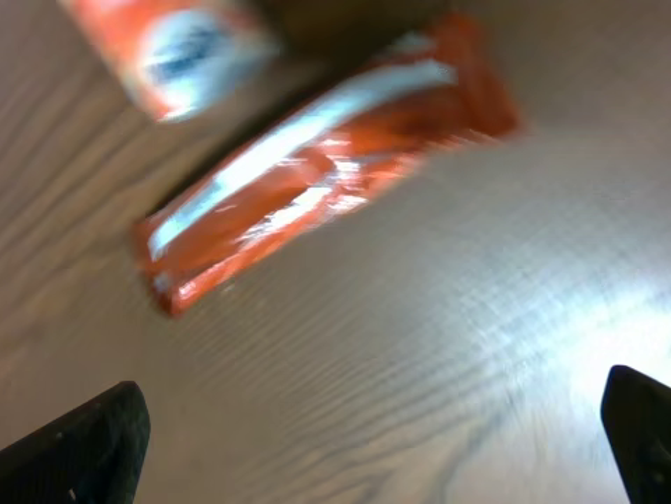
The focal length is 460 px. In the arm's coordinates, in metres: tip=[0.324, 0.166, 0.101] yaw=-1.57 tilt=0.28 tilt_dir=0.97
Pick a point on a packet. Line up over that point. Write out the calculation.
Packet: at (181, 48)
Where the gripper would land: (425, 261)
Error right in the picture ~ -0.089 m
Error up in the picture ~ 0.086 m
Picture right, in the arm's axes = (cos(yaw), sin(yaw)) = (cos(-1.57), sin(-1.57)) = (0.001, -1.000)
Picture up, in the arm's axes = (-sin(yaw), cos(yaw)) = (1.000, 0.001)
Move = error right * picture right + error up * picture up = -0.089 * (0.001, -1.000) + 0.086 * (1.000, 0.001) = (0.086, 0.089) m
New position = tip + move = (0.324, 0.166) + (0.086, 0.089) = (0.410, 0.255) m
Distance to move = sqrt(0.086**2 + 0.089**2) = 0.124 m
Lined up before moving (within 0.02 m)? 0.124 >= 0.02, so no
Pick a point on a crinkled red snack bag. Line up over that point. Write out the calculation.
Crinkled red snack bag: at (427, 102)
Where the gripper would land: (425, 261)
Error right in the picture ~ 0.000 m
Error up in the picture ~ 0.067 m
Picture right, in the arm's axes = (cos(yaw), sin(yaw)) = (cos(-1.57), sin(-1.57)) = (0.001, -1.000)
Picture up, in the arm's axes = (-sin(yaw), cos(yaw)) = (1.000, 0.001)
Move = error right * picture right + error up * picture up = 0.000 * (0.001, -1.000) + 0.067 * (1.000, 0.001) = (0.067, 0.000) m
New position = tip + move = (0.324, 0.166) + (0.067, 0.000) = (0.391, 0.166) m
Distance to move = sqrt(0.067**2 + 0.000**2) = 0.067 m
Lined up before moving (within 0.02 m)? 0.067 >= 0.02, so no
